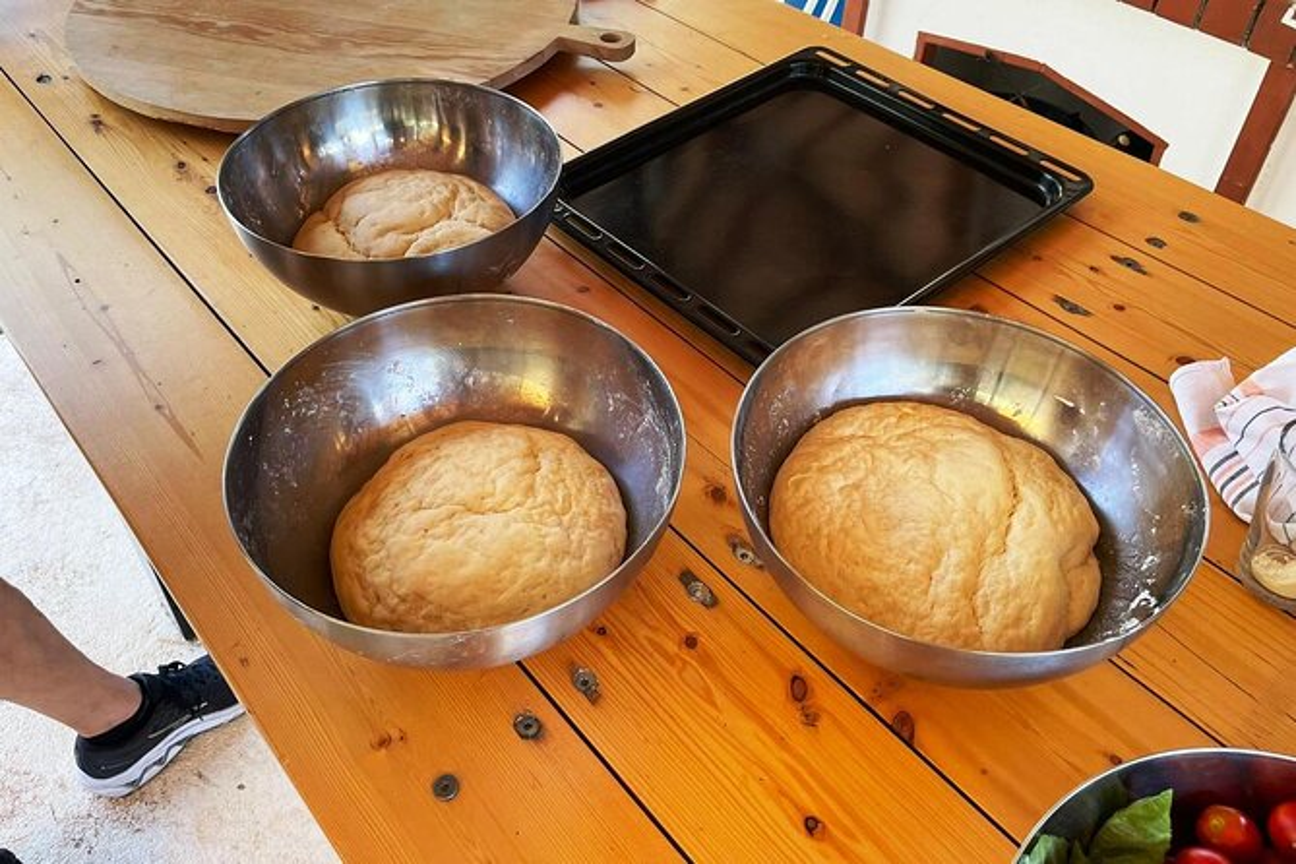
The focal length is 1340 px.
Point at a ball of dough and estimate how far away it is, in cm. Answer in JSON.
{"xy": [936, 529], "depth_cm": 86.5}
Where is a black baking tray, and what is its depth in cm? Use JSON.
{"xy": [806, 200], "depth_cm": 115.9}
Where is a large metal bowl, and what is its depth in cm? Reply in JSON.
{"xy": [1012, 403], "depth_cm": 95.1}
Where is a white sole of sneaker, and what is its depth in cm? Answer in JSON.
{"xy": [155, 756], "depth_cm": 137.7}
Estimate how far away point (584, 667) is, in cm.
86.4
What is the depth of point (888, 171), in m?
1.192
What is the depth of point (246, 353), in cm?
105.3
